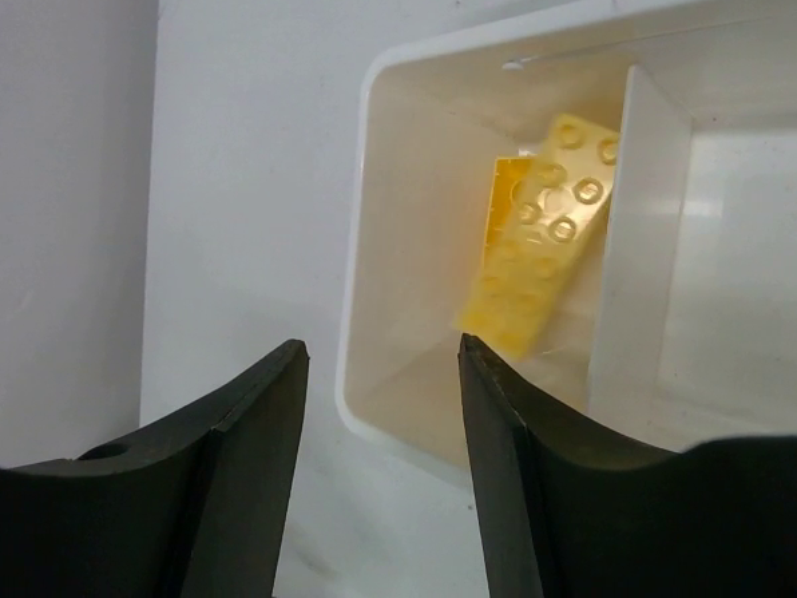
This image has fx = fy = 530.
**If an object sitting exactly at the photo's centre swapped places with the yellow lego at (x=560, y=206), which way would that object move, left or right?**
right

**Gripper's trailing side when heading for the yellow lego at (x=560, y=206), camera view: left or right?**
left

